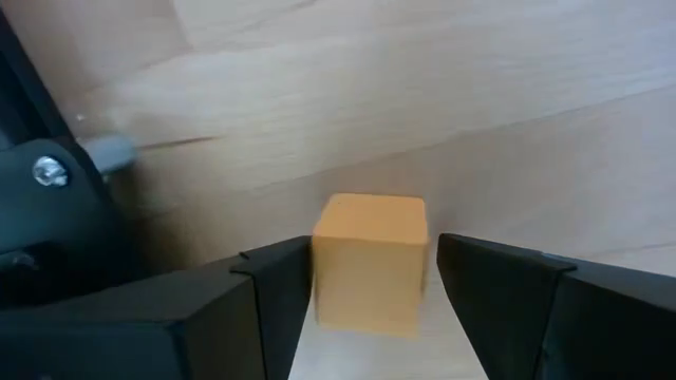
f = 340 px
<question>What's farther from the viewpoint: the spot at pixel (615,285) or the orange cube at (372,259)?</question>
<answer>the orange cube at (372,259)</answer>
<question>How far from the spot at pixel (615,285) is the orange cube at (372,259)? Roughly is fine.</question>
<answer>0.05 metres</answer>
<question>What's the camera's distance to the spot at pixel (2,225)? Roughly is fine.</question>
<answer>0.10 metres</answer>
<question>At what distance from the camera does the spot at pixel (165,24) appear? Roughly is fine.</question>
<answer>0.11 metres</answer>
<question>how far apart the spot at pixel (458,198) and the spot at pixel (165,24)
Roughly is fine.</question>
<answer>0.12 metres</answer>
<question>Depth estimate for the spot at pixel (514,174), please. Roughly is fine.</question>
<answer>0.12 metres</answer>
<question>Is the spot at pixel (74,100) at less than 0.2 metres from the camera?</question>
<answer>yes</answer>
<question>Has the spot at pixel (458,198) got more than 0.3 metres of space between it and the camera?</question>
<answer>no</answer>
